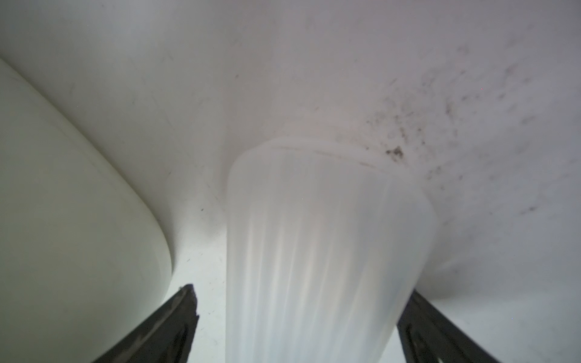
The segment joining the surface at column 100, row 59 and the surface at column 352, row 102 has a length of 12cm.
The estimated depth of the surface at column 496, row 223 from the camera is 7cm.
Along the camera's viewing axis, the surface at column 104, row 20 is 9cm out.
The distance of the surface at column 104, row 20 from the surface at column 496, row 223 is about 18cm.
